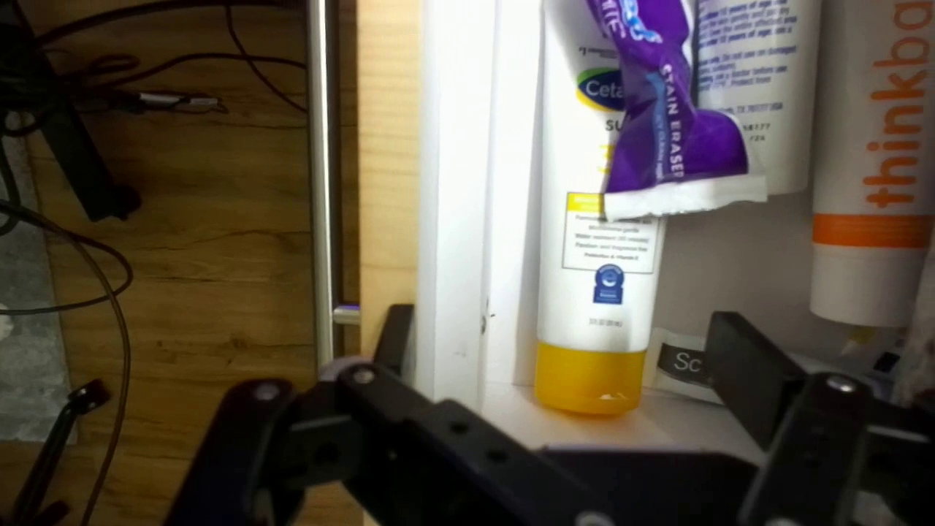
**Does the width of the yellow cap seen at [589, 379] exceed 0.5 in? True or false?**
true

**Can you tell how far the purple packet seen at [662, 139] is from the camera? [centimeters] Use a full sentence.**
The camera is separated from the purple packet seen at [662, 139] by 17.3 cm.

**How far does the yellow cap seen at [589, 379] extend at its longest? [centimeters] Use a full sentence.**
In the real world, the longest dimension of the yellow cap seen at [589, 379] is about 4.2 cm.

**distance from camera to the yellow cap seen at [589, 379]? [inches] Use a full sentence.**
In camera coordinates, the yellow cap seen at [589, 379] has a depth of 8.3 in.

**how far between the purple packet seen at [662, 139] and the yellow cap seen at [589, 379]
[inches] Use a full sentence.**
The distance from the purple packet seen at [662, 139] to the yellow cap seen at [589, 379] is 3.7 in.

